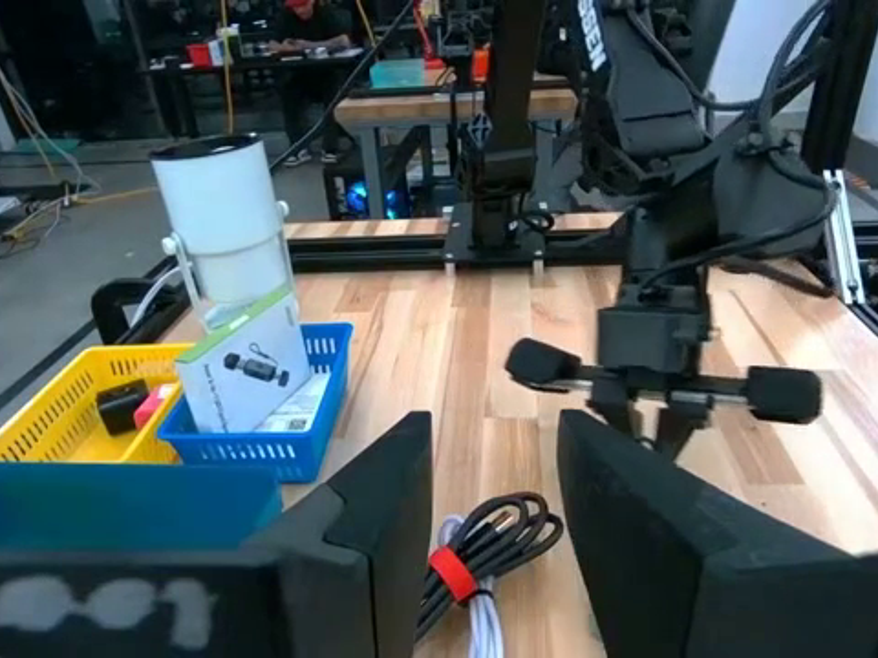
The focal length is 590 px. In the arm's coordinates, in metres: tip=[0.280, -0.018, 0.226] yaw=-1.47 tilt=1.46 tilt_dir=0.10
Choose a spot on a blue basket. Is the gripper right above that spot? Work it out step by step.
Blue basket: pixel (282, 450)
Spot straight below the gripper: below the image
Error right in the image: about -0.133 m
Error up in the image: about 0.247 m
Image right, in the arm's axes = (cos(yaw), sin(yaw)) = (cos(-1.47), sin(-1.47)) = (0.101, -0.995)
Image up, in the arm's axes = (-sin(yaw), cos(yaw)) = (0.995, 0.101)
Move = error right * image right + error up * image up = -0.133 * (0.101, -0.995) + 0.247 * (0.995, 0.101) = (0.232, 0.157) m
Target = tip + move = (0.280, -0.018) + (0.232, 0.157) = (0.512, 0.139) m
Length of the move = sqrt(0.232^2 + 0.157^2) = 0.280 m
Lined up (within 0.02 m)? 0.280 >= 0.02, so no
